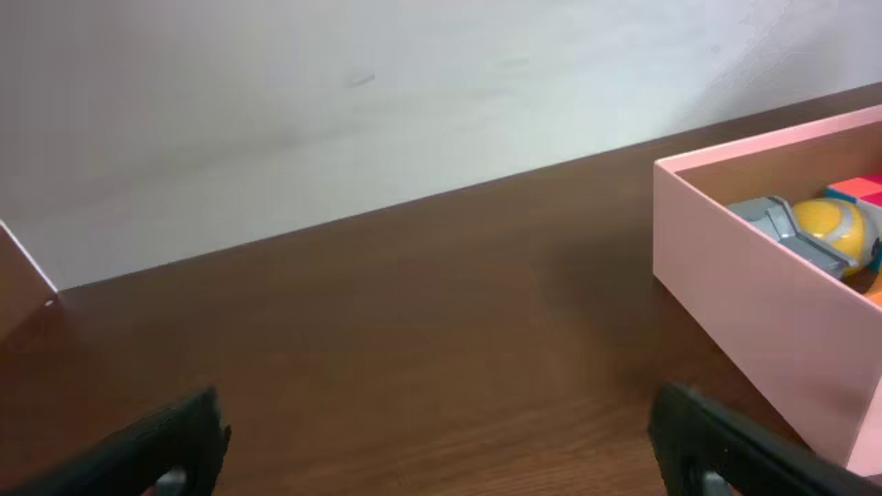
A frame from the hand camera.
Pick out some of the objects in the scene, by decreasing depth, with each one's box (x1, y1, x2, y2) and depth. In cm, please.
yellow and gray ball: [792, 198, 879, 276], 29.2 cm
gray plastic part: [728, 196, 857, 278], 27.7 cm
pink box: [653, 106, 882, 477], 20.8 cm

